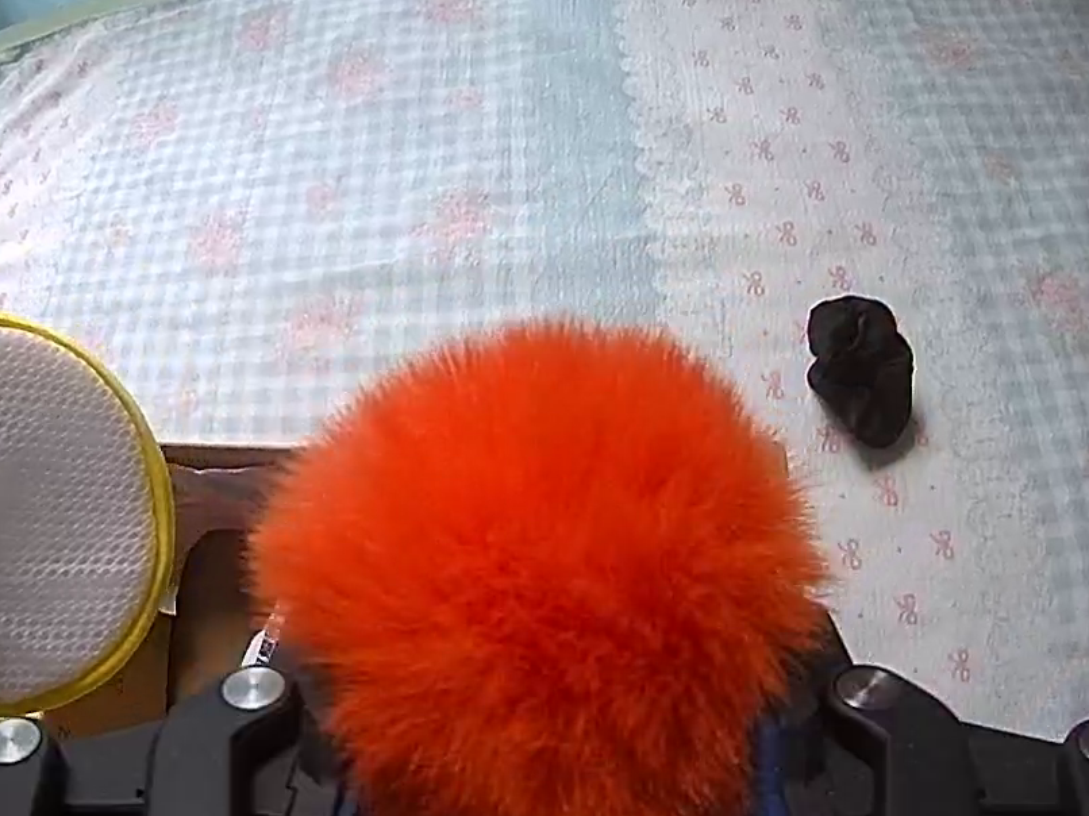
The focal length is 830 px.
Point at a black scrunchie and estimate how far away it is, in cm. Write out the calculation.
Pixel: (861, 357)
Endpoints: (859, 296), (859, 442)
Apparent size = 442 - 296 = 146 px
Physical size ≈ 7.4 cm
Depth = focal length × physical size / apparent size = 830 × 7.4 / 146 = 42.1 cm
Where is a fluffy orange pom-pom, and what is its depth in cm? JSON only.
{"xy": [546, 570], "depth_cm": 7.4}
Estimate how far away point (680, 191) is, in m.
0.494
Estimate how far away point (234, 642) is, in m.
0.389
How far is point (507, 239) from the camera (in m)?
0.494
